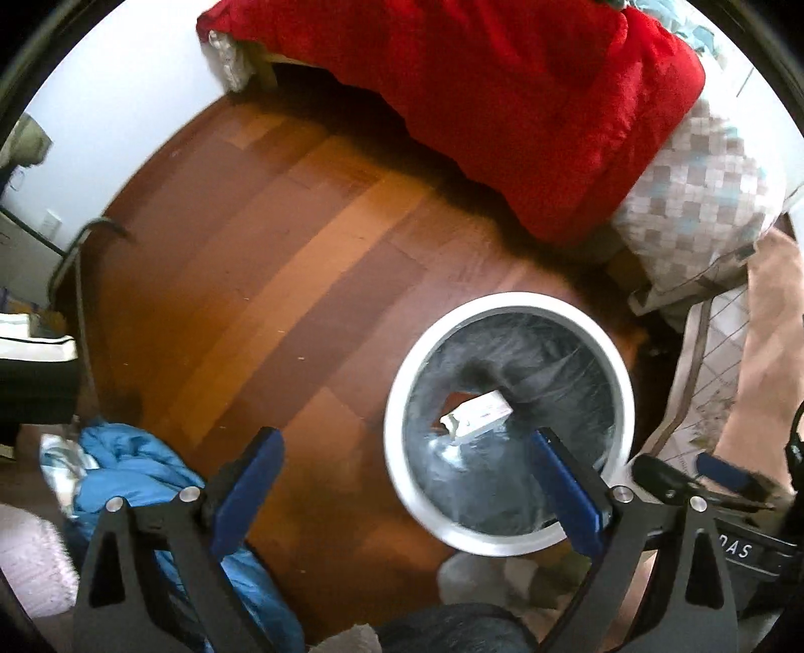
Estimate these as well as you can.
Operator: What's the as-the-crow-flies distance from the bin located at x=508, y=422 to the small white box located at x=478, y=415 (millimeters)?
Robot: ~66 mm
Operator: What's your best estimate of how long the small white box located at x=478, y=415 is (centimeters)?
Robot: ~10.0 cm
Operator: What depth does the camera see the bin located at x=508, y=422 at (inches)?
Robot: ~18.3 in
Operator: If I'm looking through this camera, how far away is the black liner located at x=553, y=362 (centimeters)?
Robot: ~34.0 cm
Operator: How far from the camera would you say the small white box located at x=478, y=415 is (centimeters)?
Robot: ~44.0 cm
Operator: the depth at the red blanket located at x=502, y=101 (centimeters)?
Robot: ~35.3 cm
